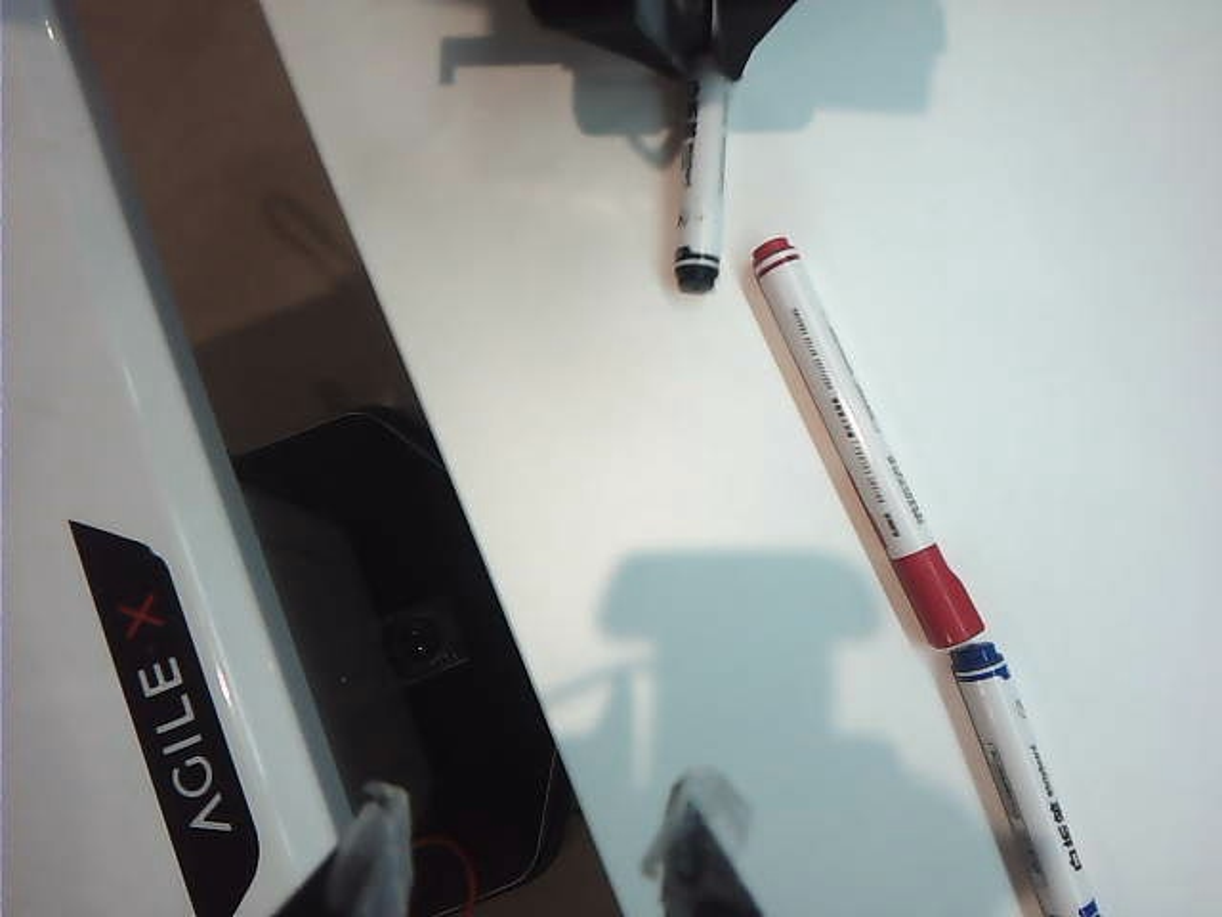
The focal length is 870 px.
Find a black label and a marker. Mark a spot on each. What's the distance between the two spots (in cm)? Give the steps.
Black label: at (146, 631), depth ≈ 29.3 cm
Marker: at (701, 163), depth ≈ 29.6 cm
Difference across the image ≈ 24.5 cm
Depth difference = 29.6 - 29.3 = 0.3 cm
Total distance = √(difference across the image² + depth difference²) = √(24.5² + 0.3²) = 24.5 cm
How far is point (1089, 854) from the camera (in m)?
0.279
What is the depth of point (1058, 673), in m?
0.286
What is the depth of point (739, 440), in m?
0.298
